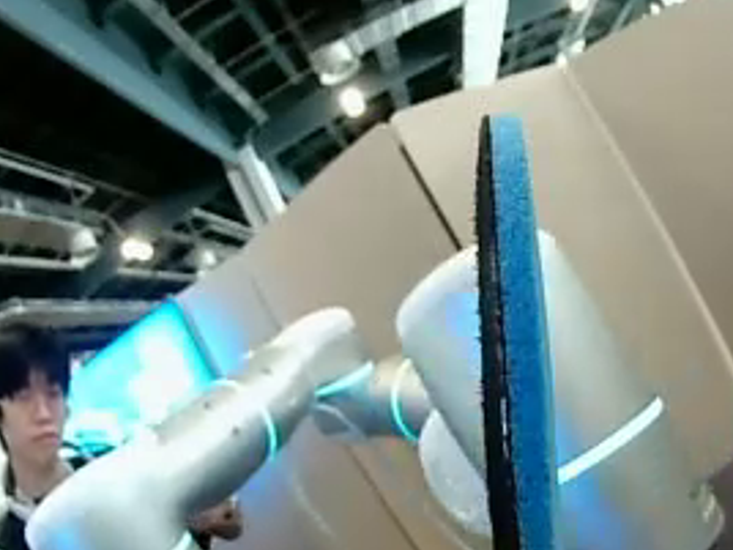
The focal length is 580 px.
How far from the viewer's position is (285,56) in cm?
599.6

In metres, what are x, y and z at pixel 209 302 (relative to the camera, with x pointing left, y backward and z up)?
(0.604, -2.139, -0.087)

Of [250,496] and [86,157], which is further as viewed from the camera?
[86,157]

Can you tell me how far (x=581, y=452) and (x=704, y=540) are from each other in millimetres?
78

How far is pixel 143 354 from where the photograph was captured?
1.96m

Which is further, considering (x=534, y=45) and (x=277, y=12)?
(x=534, y=45)

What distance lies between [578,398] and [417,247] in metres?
1.52

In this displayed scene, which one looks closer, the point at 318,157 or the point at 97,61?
the point at 97,61

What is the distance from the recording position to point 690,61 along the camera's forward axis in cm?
171.0

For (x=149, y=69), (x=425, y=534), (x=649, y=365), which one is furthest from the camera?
(x=149, y=69)

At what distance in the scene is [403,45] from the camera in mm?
6213

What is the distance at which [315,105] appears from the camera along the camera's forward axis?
6363 millimetres

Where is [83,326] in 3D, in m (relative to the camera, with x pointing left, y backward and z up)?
(3.165, -5.790, -0.435)

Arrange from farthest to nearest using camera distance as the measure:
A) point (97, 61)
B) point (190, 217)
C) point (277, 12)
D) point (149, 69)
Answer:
point (190, 217), point (277, 12), point (149, 69), point (97, 61)

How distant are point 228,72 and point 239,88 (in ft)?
0.74

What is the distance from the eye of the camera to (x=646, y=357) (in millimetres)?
1688

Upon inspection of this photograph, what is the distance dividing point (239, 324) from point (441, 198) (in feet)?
3.00

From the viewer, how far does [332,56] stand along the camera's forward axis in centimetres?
560.2

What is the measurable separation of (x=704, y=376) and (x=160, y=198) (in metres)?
6.05

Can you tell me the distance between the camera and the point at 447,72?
22.196 feet

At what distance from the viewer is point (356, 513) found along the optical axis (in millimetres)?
2020

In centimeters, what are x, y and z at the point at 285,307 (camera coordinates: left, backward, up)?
(29.3, -206.5, -11.0)

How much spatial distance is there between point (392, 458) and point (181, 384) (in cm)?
79.2
